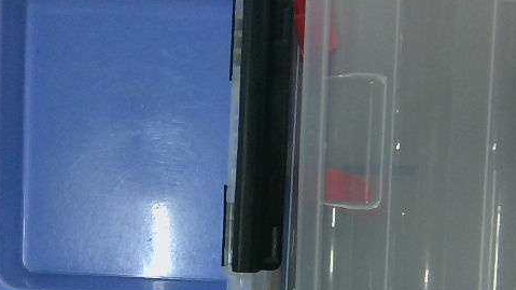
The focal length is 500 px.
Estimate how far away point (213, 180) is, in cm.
49.1
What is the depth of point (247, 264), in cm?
31.7
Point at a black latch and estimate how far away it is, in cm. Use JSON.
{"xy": [268, 15], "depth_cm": 31.5}
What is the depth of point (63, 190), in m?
0.49
